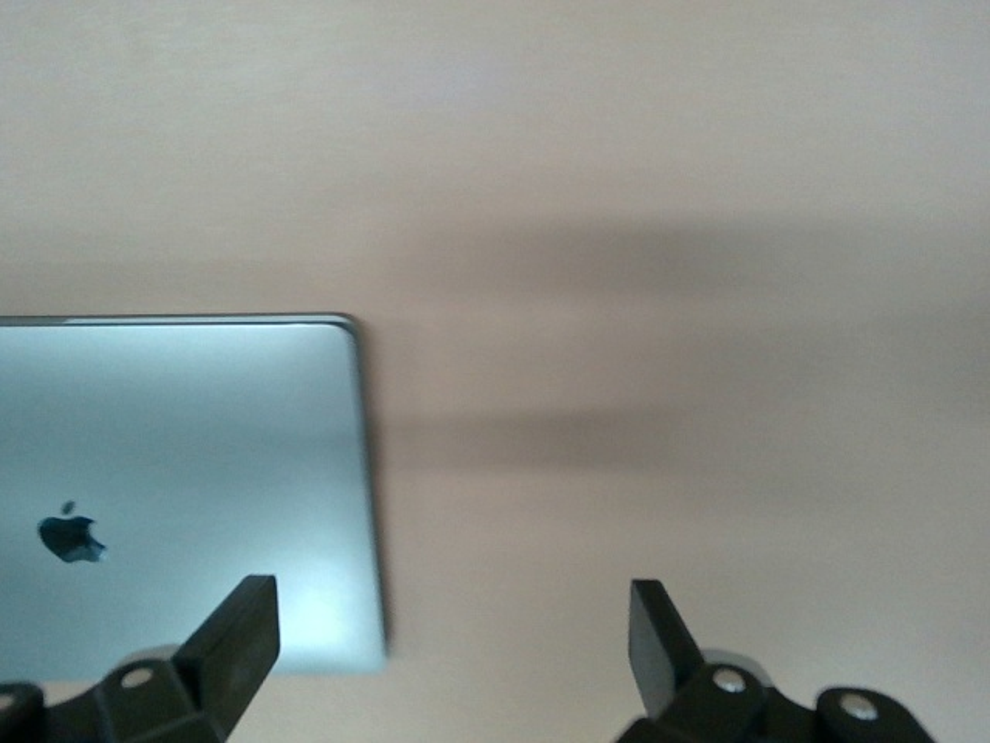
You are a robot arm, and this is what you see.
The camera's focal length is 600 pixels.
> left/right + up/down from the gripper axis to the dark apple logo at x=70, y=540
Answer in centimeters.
20.4 centimeters to the left, 4.0 centimeters down.
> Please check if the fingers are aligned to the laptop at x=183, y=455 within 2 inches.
Nope.
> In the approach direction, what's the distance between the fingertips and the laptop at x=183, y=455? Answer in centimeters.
Approx. 12.4 centimeters.
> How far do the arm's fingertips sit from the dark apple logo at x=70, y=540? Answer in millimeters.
Approx. 248 millimeters.
